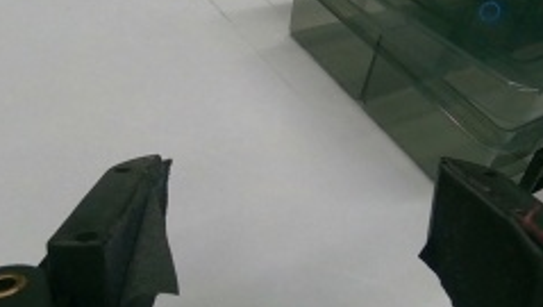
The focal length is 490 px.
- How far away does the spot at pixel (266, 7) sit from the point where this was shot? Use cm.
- 28 centimeters.
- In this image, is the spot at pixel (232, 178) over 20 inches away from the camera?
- Nope.
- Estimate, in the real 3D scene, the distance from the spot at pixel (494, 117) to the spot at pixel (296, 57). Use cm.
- 11 centimeters.
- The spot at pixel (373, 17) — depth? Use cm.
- 20 centimeters.
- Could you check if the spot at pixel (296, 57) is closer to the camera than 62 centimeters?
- Yep.
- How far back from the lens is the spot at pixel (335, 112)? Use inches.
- 9 inches.
